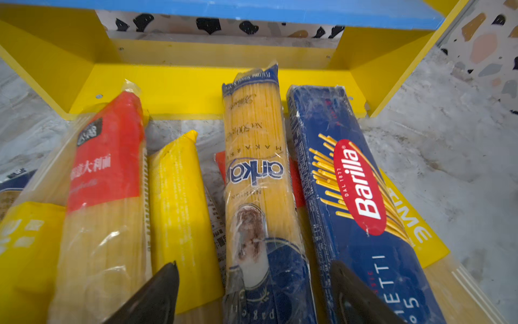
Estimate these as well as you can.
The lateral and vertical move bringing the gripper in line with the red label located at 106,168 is 0.125 metres to the left and 0.020 metres up.
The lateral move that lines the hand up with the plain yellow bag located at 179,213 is 0.064 metres to the left.
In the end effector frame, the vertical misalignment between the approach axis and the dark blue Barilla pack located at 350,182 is 0.008 metres up.
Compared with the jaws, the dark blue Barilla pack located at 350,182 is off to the right.
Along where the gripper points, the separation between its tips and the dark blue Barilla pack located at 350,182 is 0.074 metres.
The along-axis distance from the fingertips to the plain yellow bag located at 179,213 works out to 0.064 metres.
